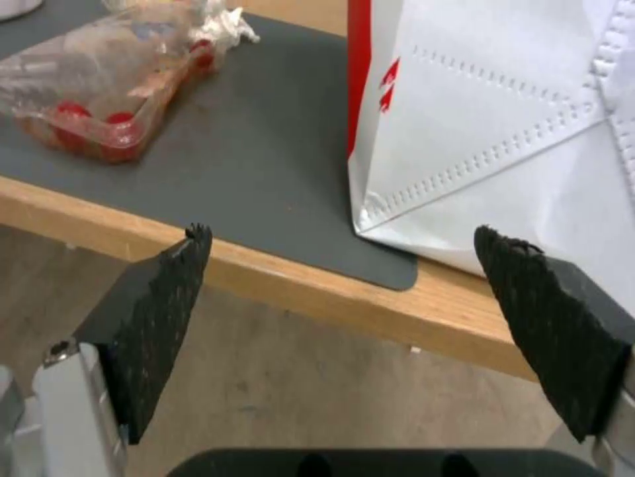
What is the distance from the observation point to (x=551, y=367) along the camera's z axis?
89mm

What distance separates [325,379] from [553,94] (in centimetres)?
92.6

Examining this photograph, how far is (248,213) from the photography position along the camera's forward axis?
231mm

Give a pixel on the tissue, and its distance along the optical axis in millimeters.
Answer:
[221, 27], 394 millimeters

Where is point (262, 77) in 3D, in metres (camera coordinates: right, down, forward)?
(-0.064, -0.140, 0.373)

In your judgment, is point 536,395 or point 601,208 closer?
point 601,208

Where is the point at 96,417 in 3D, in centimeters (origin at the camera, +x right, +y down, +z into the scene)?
(-4.2, 2.5, 6.0)

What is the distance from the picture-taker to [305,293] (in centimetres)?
20.8

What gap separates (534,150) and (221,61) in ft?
1.057

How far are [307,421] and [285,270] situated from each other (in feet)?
2.612

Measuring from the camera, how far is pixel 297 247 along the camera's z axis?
0.717ft

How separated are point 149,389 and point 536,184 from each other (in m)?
0.197

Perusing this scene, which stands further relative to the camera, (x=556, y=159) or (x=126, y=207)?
(x=126, y=207)

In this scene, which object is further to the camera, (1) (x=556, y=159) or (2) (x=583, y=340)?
(1) (x=556, y=159)

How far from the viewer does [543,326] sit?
0.299ft

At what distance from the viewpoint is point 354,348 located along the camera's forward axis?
1082mm

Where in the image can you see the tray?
(86, 100)

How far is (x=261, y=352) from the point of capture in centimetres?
102.1

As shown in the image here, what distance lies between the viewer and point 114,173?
23.6 cm
